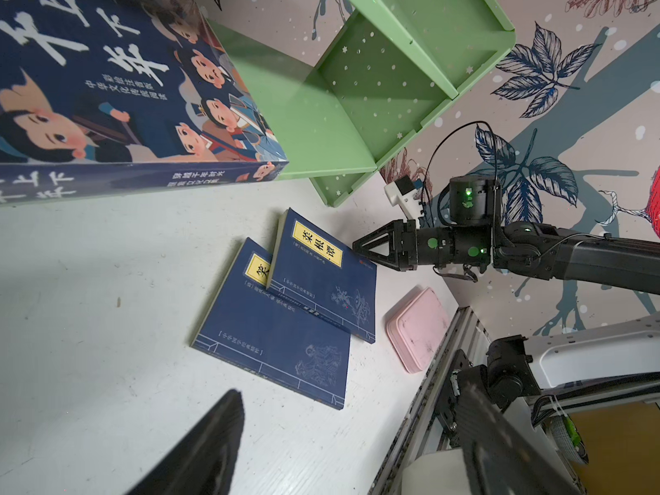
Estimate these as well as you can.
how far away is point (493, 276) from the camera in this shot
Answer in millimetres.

729 mm

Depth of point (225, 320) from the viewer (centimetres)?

29.3 cm

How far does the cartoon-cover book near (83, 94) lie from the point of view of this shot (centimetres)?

14.9 cm

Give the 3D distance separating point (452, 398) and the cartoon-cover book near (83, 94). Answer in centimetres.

58.9 cm

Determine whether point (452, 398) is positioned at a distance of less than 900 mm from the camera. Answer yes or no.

yes

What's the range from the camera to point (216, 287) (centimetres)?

31.5 cm

